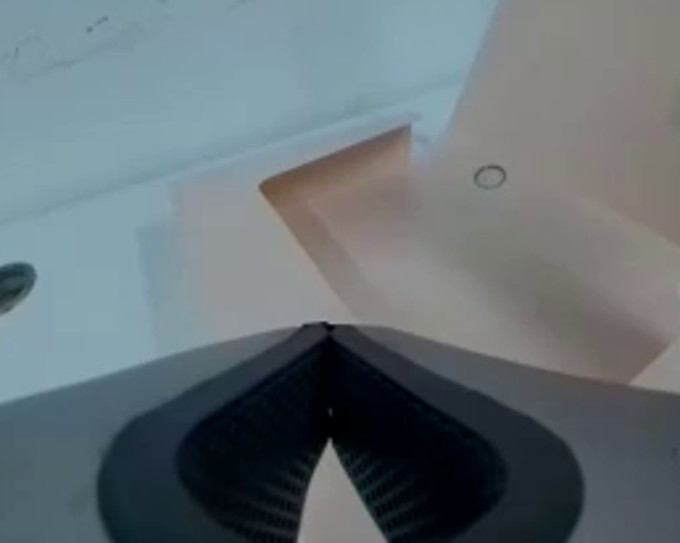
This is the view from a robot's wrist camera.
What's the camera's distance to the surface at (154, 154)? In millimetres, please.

I'd estimate 404 millimetres.

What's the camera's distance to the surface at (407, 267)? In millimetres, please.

I'd estimate 319 millimetres.

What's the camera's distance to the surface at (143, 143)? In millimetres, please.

I'd estimate 391 millimetres.

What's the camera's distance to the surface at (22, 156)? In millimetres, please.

I'd estimate 331 millimetres.

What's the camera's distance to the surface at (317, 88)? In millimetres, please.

I'd estimate 464 millimetres.

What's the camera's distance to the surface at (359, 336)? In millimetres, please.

I'd estimate 112 millimetres.

